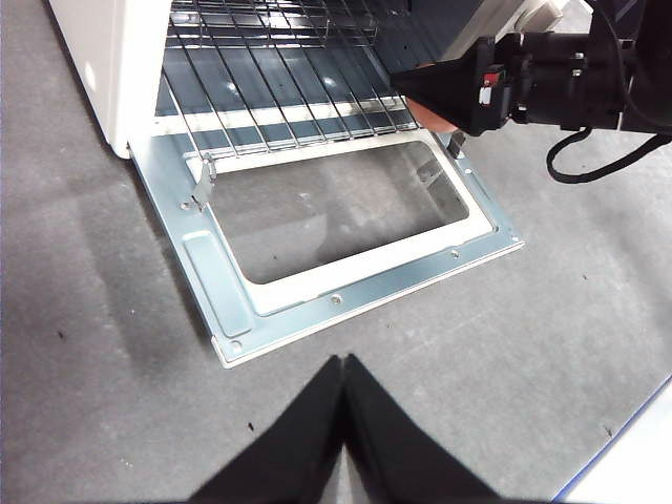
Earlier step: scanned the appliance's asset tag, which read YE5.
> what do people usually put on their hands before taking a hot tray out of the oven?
Oven mitts
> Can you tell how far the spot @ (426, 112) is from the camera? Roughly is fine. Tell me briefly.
It's 16 in away.
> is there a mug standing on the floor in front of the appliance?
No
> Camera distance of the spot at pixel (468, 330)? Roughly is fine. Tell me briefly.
It's about 16 in away.
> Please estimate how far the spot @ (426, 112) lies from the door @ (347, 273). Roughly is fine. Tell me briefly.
Best guess: 6 in.
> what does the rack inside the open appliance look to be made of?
It looks like thin metal wire.
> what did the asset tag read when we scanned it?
YE5
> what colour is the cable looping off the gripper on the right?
Black
